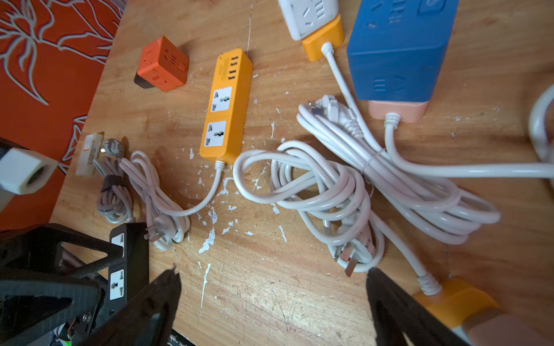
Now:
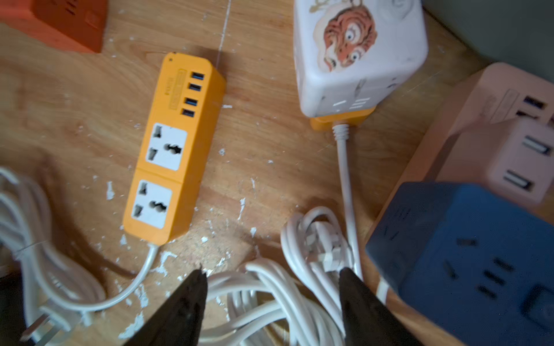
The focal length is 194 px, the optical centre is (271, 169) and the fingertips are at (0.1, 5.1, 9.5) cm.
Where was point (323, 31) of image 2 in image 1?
out of view
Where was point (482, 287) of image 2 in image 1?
[392, 19]
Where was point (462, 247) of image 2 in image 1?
[375, 10]
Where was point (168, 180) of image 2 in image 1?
[223, 116]
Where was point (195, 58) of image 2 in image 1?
[233, 50]
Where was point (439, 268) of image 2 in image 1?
[365, 26]
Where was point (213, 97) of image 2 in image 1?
[244, 67]
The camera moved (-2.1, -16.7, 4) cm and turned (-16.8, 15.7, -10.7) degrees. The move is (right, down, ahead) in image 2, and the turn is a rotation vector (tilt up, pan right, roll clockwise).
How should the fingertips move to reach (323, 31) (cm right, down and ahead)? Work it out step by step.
Same point in image 1: out of view, so can't triangulate
Estimated depth ≈ 9.2 cm
Right of the camera ≈ 2.5 cm
Down from the camera ≈ -6.1 cm
Offset = (right, down, depth) - fingertips = (2.5, -6.1, 9.2) - (0.1, 5.1, 9.5) = (2.4, -11.2, -0.3) cm
Would the fingertips close on that exact spot? no
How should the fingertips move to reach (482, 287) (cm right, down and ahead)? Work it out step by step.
Same point in image 1: (392, 19)
Lens distortion: small
With the camera's turn undone = (392, 19) rotated by (16.8, -15.7, 10.7) degrees = (383, -35)
Disparity in y = -35 - 287 = -322 px
Pixels from centre = -35 - 169 = -204 px
Depth = (focal length · move down - pixels from centre · move ahead) / disparity = (194 · (-16.7) - (-204) · 4) / (-322) = (-3239.8 - (-816)) / (-322) = -2423.8 / (-322) = 7.5 cm
Right of the camera ≈ 8.2 cm
Down from the camera ≈ 4.3 cm
Offset = (right, down, depth) - fingertips = (8.2, 4.3, 7.5) - (0.1, 5.1, 9.5) = (8.1, -0.8, -2.0) cm
Would the fingertips close on that exact spot? no
